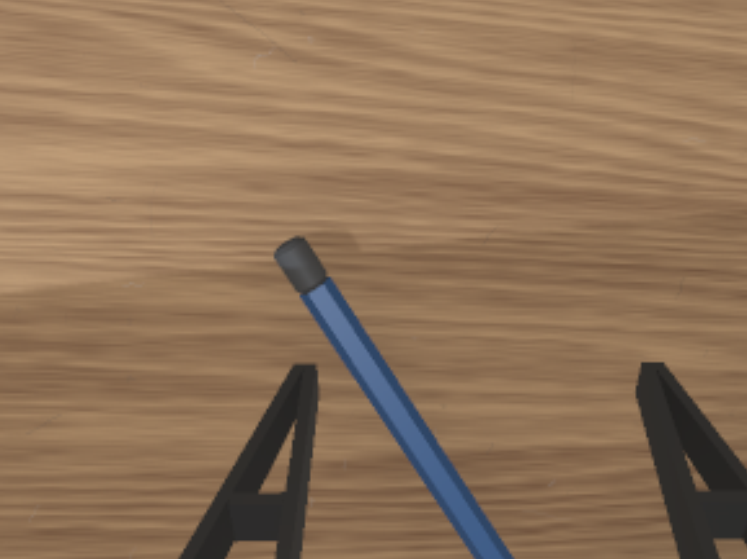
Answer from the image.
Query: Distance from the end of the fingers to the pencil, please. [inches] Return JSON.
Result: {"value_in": 2.1}
